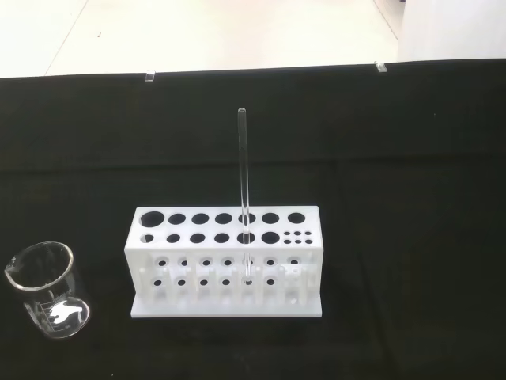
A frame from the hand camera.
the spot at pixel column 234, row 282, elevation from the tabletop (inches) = 0.9
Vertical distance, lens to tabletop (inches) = 19.7
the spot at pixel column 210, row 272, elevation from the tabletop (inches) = 1.8
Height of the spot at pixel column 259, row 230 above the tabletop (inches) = 3.6
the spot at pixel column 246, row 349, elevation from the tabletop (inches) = 0.0
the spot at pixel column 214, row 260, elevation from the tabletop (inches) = 2.6
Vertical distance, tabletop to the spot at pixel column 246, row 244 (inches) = 3.4
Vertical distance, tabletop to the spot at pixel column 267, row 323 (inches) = 0.0
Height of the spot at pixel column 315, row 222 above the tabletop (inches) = 3.6
